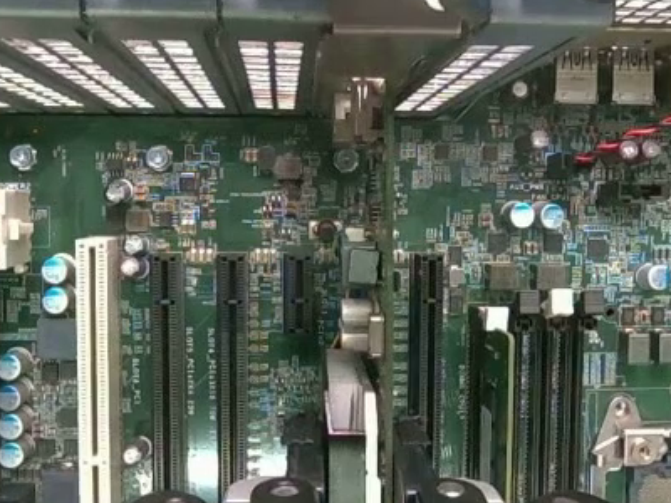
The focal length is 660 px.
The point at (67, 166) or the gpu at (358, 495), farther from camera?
point at (67, 166)
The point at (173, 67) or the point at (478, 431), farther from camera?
point at (478, 431)
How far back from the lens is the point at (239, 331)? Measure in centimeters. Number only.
21.0
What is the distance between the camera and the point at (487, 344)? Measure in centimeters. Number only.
20.1
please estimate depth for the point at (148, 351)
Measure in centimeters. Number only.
20.8
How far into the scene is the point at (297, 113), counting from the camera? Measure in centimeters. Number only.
20.1
